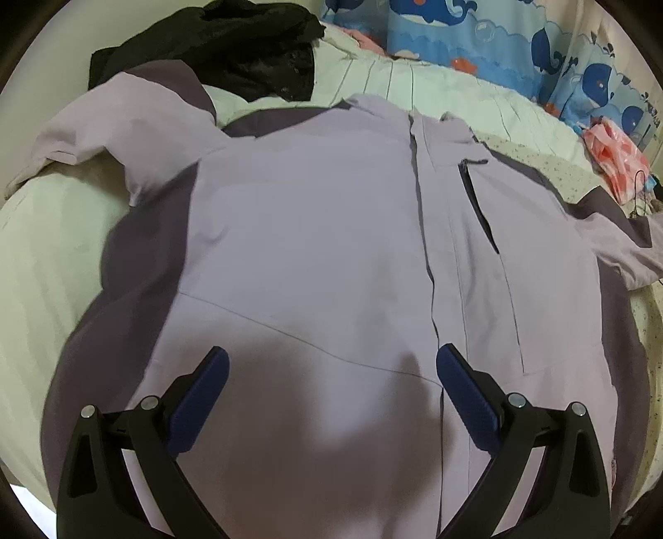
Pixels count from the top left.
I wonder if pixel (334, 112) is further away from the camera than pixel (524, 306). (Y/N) Y
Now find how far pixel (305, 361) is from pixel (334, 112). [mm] about 302 millimetres
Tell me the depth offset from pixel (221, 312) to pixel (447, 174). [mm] about 89 millimetres
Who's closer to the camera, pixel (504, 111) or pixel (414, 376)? pixel (414, 376)
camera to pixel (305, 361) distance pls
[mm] about 135 millimetres
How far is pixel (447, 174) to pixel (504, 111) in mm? about 499 millimetres
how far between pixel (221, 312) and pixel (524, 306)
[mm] about 213 millimetres
